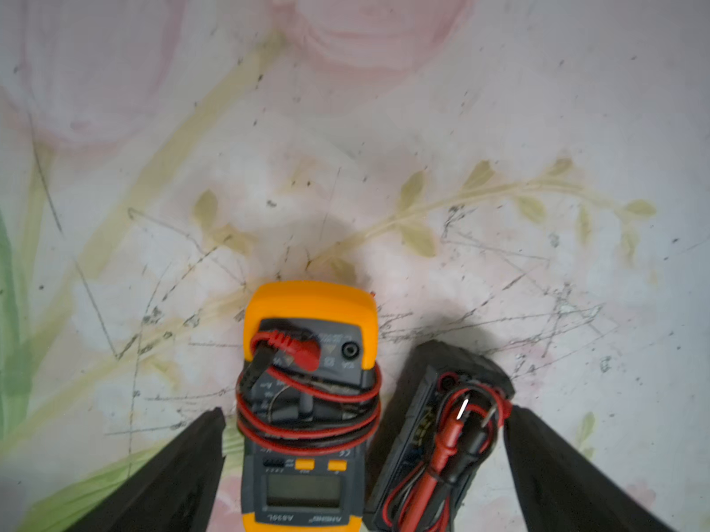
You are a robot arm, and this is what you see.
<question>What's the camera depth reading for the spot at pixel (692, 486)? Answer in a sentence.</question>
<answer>Relative to the camera, the spot at pixel (692, 486) sits at a depth of 0.271 meters.</answer>
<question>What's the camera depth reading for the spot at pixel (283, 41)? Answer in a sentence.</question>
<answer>Relative to the camera, the spot at pixel (283, 41) sits at a depth of 0.151 meters.</answer>
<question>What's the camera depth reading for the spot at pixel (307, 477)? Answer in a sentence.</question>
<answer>Relative to the camera, the spot at pixel (307, 477) sits at a depth of 0.164 meters.</answer>
